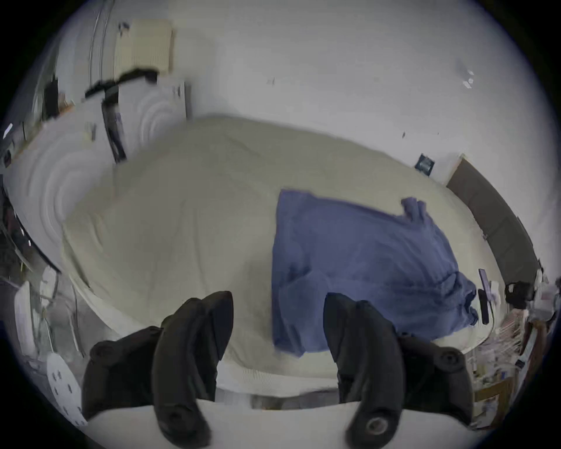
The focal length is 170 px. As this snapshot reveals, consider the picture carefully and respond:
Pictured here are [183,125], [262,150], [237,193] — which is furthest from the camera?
[183,125]

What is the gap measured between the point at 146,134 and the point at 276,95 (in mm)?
824

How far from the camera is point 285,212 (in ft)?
1.242

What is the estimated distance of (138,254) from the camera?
0.258 m

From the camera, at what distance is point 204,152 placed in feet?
1.722

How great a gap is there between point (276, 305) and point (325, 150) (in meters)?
0.691

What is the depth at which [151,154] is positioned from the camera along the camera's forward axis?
1.663 feet

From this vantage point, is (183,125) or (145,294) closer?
(145,294)

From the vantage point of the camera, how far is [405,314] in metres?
0.242

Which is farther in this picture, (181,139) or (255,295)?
(181,139)

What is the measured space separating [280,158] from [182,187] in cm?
34.5

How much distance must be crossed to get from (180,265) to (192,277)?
0.121 ft

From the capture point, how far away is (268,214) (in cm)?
37.1

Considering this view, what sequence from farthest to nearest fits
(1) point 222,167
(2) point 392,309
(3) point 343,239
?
(1) point 222,167 → (3) point 343,239 → (2) point 392,309

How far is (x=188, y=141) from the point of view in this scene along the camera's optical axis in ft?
1.940

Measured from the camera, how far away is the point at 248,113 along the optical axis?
0.974 m

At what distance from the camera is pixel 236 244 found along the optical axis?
31.1 cm

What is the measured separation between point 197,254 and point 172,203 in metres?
0.173

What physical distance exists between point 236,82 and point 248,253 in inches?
45.81

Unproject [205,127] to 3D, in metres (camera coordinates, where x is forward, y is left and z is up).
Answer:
(0.728, 0.404, 0.524)

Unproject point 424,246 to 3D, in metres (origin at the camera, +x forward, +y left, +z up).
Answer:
(0.363, -0.419, -0.062)

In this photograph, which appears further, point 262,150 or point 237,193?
point 262,150

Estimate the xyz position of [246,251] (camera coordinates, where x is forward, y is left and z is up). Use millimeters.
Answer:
(304, 65, -49)
